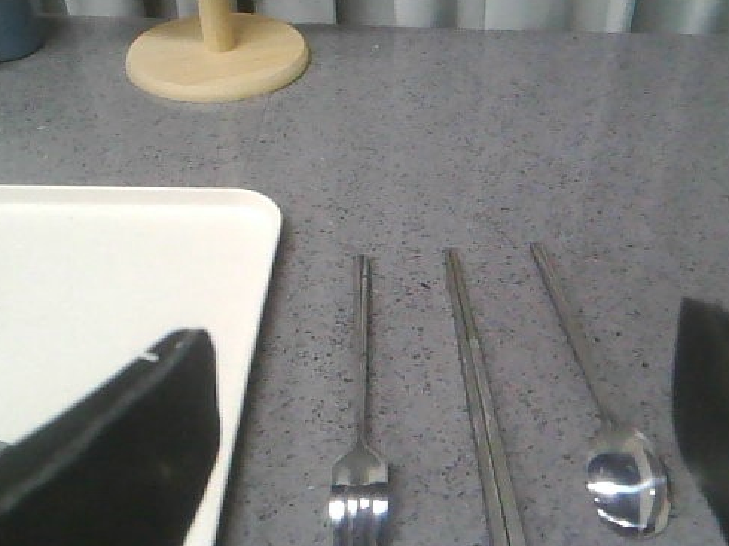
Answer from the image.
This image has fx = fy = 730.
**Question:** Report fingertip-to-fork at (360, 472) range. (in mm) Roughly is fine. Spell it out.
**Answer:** Two hundred eighteen millimetres.

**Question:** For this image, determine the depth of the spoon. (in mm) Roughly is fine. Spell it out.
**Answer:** Three hundred twenty-three millimetres.

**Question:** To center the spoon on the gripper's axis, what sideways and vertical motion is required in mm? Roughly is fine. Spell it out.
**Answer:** Right: seventy-nine millimetres, down: one hundred sixty-nine millimetres.

